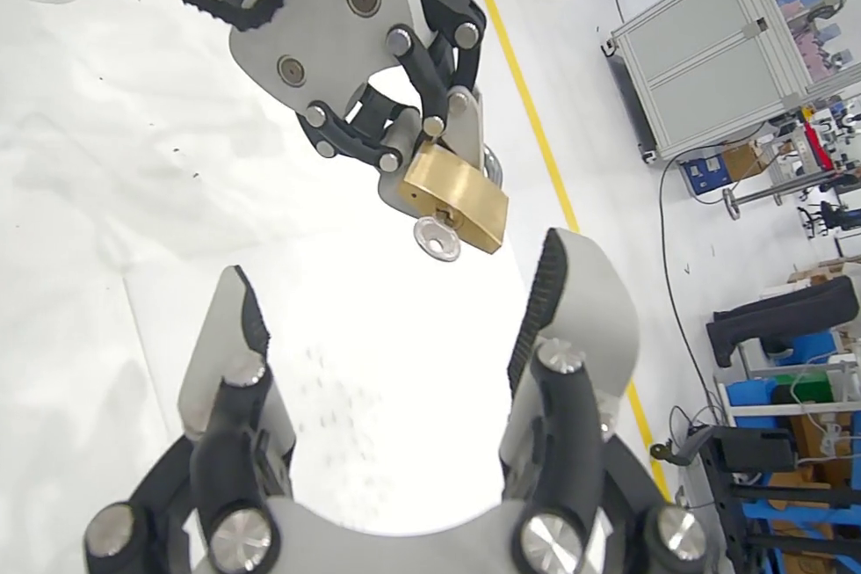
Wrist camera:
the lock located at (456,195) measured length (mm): 44
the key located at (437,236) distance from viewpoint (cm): 15
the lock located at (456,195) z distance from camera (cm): 16
